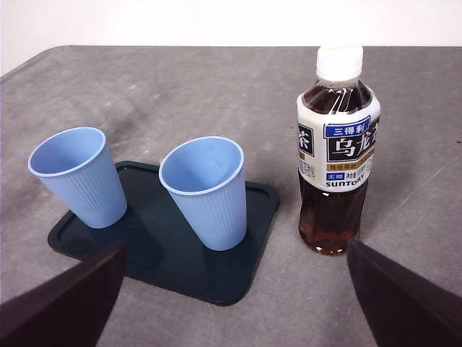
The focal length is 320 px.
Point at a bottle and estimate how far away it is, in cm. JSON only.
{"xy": [339, 110], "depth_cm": 22.8}
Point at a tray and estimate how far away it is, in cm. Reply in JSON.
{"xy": [169, 258], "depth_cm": 36.4}
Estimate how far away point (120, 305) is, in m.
0.338
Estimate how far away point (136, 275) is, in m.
0.354
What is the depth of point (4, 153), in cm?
57.4
